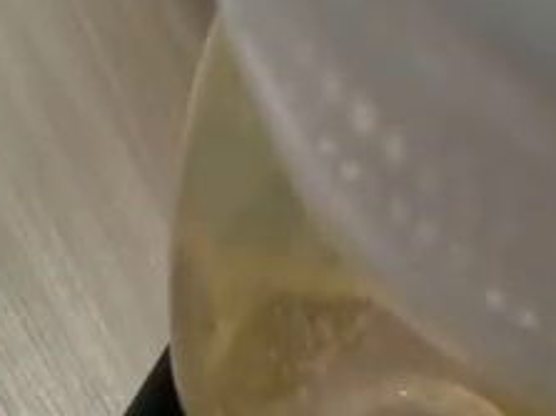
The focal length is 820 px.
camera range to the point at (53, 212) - 17.4 in
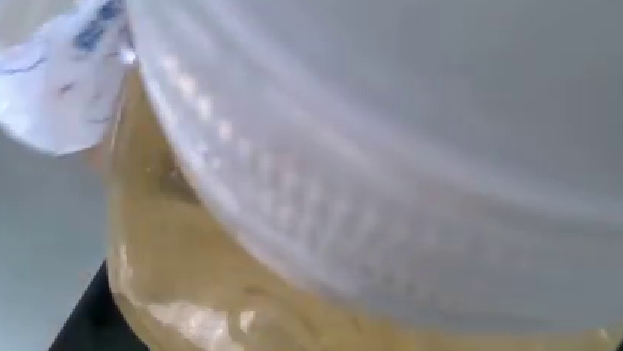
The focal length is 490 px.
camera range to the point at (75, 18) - 18.3 in
